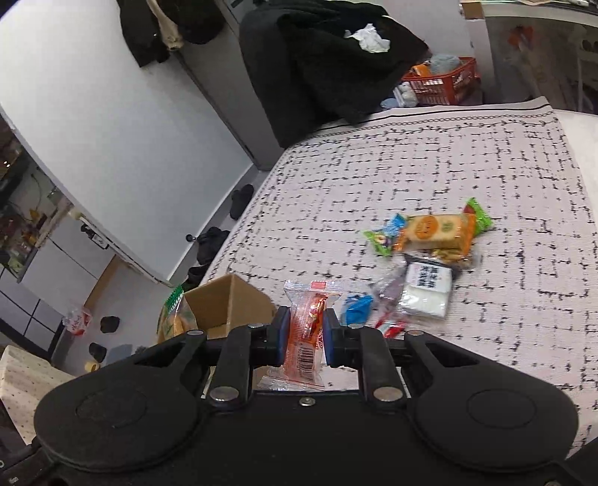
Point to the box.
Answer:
(224, 303)

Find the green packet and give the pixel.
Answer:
(176, 318)

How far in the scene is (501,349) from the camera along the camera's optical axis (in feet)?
0.683

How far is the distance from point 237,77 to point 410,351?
1.472 metres

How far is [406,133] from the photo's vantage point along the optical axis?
0.489 metres

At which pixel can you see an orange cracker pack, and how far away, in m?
[437,232], 0.291 m

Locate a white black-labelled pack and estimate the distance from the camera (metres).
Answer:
(426, 288), 0.266 metres

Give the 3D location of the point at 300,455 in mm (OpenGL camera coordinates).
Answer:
(-1, -38, -40)

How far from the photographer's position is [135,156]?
1133 mm

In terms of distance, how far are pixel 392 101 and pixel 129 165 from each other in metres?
1.196

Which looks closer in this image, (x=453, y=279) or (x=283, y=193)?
(x=453, y=279)

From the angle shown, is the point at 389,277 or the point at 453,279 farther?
the point at 389,277

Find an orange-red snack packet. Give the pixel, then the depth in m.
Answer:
[307, 329], 0.136 m

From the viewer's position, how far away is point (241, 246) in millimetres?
527

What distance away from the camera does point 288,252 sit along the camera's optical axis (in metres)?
0.454

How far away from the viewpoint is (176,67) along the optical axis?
1192 mm

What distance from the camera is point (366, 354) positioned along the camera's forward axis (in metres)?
0.077

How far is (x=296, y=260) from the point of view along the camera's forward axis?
0.436 metres

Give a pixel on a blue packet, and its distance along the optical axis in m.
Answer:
[357,307], 0.309 m

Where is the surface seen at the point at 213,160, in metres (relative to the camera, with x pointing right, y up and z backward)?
(-0.543, 0.496, -1.496)

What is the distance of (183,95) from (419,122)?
1333mm

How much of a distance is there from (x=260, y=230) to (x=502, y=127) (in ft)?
1.615

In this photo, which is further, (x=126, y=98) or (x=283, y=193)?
(x=126, y=98)
